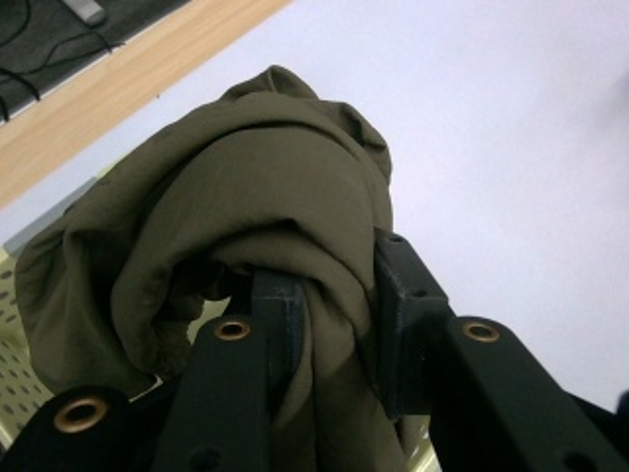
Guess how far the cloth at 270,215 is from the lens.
87 millimetres
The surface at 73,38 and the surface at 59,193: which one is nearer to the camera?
the surface at 59,193
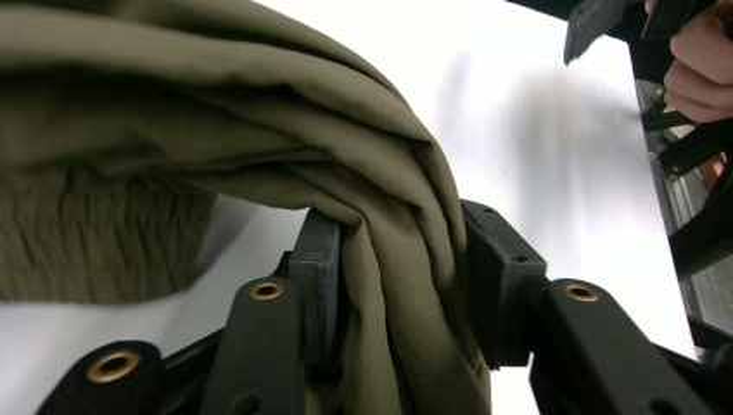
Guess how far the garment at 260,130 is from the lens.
90 millimetres
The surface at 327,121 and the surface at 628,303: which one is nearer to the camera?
the surface at 327,121
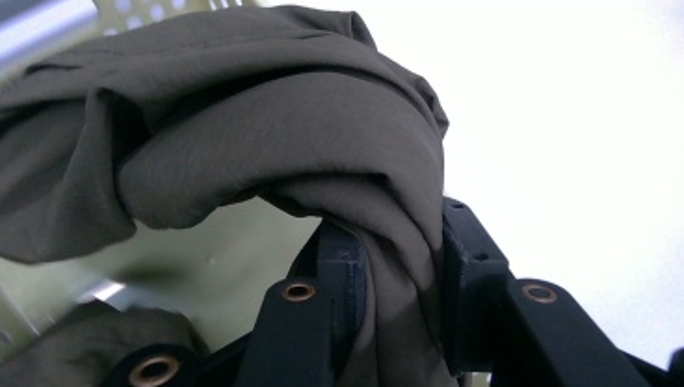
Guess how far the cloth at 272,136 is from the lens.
87 millimetres
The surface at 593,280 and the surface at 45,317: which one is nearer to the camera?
the surface at 45,317
